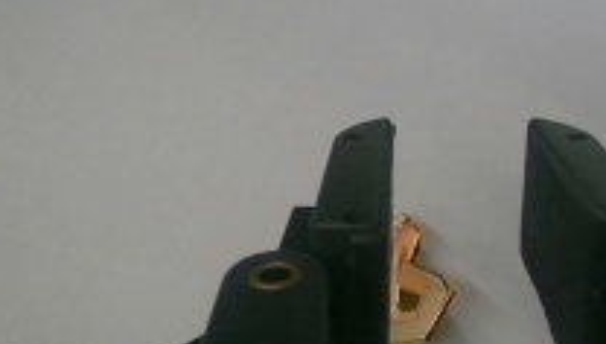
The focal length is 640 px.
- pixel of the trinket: x=415, y=295
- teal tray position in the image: not in this picture
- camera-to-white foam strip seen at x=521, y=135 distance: not visible
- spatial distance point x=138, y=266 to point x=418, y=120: 10 centimetres
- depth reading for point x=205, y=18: 24 centimetres
